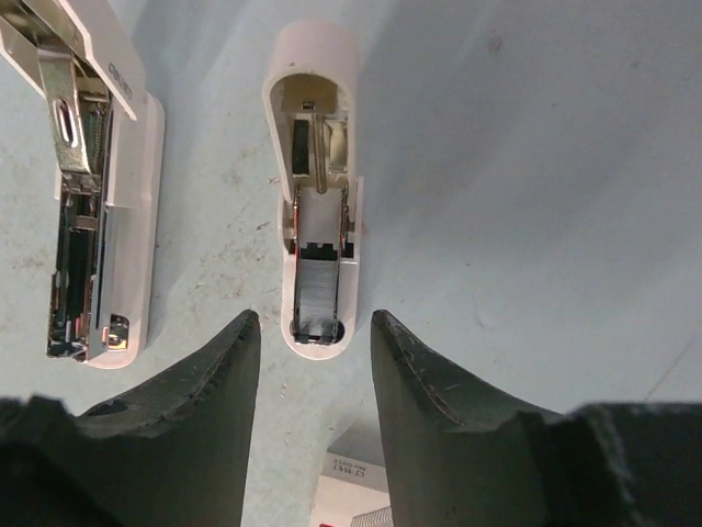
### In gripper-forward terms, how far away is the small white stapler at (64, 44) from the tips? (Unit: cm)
4.9

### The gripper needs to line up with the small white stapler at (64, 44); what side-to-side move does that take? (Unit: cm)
left by 6.9

